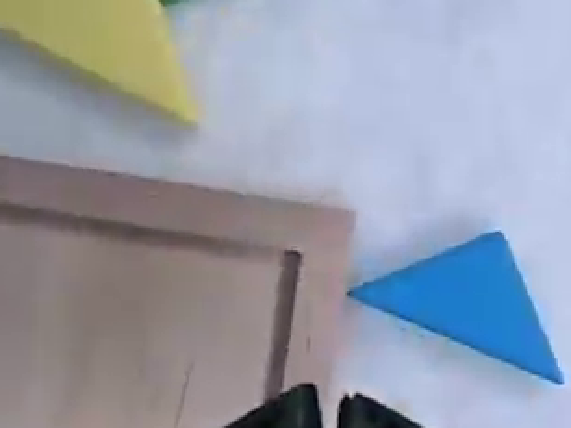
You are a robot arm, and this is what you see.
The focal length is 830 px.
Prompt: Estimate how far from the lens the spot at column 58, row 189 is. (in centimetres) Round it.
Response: 18 centimetres

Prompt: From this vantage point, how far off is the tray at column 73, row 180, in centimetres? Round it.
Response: 19 centimetres

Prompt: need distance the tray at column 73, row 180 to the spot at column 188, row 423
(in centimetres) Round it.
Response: 6 centimetres

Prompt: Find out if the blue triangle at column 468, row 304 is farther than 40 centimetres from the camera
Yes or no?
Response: no

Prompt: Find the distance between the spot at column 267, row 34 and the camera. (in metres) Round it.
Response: 0.19 metres

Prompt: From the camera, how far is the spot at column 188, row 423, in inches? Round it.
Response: 7 inches

